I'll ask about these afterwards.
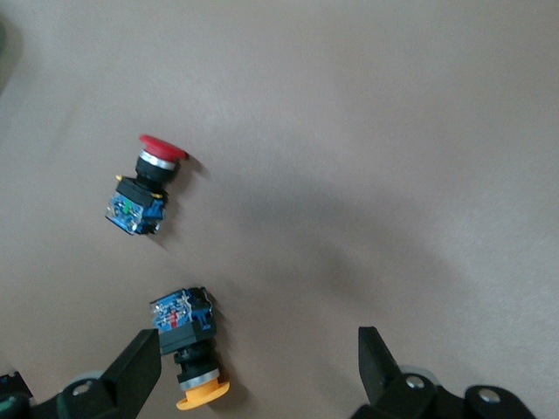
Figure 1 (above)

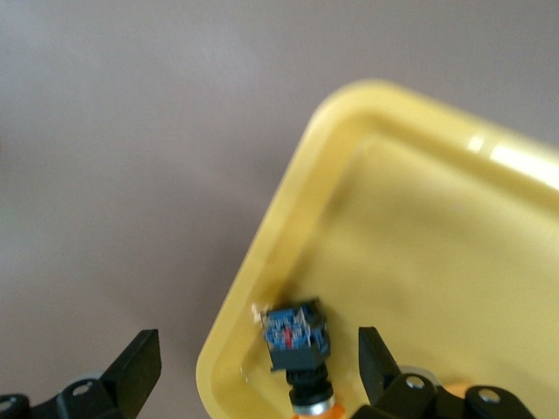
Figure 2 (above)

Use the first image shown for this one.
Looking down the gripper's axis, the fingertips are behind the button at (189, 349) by 3 inches.
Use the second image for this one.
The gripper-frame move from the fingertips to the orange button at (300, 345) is 1 inch to the right, 1 inch down and 2 inches forward.
